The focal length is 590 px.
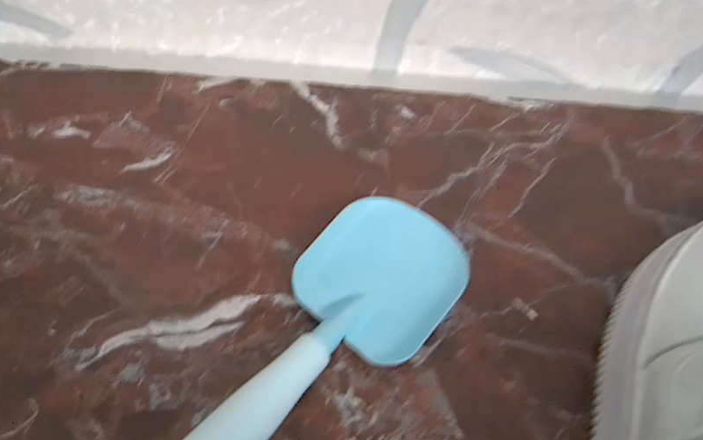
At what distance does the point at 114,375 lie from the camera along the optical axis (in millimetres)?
270

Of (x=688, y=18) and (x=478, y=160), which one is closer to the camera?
(x=478, y=160)

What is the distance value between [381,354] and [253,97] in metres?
0.188

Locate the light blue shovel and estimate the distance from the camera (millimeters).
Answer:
(301,373), 279 millimeters

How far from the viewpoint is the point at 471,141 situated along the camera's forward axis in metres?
0.418

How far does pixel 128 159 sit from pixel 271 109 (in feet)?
0.338

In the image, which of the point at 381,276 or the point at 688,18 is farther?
the point at 688,18

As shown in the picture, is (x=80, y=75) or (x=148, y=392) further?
(x=80, y=75)

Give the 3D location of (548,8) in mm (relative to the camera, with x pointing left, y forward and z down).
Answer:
(-126, 456, -136)

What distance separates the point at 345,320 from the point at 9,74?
11.00 inches

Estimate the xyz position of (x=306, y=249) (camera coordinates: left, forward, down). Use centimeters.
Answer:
(2.8, 33.9, 1.6)

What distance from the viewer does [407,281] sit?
12.76 inches

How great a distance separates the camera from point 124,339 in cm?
28.1

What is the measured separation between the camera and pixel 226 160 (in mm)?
364

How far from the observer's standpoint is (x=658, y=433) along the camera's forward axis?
270 millimetres

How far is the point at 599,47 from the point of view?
485mm

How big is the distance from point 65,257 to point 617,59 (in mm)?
410

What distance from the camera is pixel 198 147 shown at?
365 mm
